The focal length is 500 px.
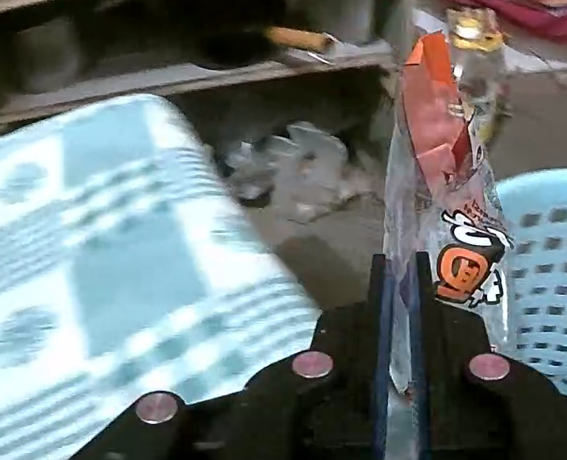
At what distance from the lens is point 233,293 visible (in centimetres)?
26.6

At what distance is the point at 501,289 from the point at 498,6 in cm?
120.4

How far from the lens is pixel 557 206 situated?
287mm

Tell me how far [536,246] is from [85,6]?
791mm

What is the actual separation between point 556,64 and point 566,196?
1.336m

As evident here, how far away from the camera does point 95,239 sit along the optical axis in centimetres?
30.9

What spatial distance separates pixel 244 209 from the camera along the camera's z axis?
1.029 metres

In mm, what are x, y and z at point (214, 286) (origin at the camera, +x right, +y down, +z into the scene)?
(-38, 31, 271)

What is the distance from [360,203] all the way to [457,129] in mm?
895

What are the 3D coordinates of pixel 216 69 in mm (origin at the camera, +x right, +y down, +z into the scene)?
(-112, -247, 757)

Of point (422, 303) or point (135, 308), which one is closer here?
point (422, 303)

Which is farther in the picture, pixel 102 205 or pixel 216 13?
pixel 216 13

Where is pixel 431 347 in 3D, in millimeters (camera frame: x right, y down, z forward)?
(26, 22, 87)

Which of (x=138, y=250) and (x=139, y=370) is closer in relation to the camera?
(x=139, y=370)

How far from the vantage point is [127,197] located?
0.334 m

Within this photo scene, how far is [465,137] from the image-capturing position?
0.139 m

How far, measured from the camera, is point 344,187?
100.4 cm

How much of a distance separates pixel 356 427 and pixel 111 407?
0.189 meters

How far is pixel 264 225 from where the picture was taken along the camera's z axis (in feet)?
3.290

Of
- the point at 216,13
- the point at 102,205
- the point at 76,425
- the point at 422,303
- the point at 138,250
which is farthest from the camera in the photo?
the point at 216,13

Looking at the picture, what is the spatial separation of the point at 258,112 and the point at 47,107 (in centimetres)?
42.2

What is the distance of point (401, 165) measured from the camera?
0.140 m

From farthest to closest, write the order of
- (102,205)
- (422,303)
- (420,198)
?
(102,205) → (420,198) → (422,303)
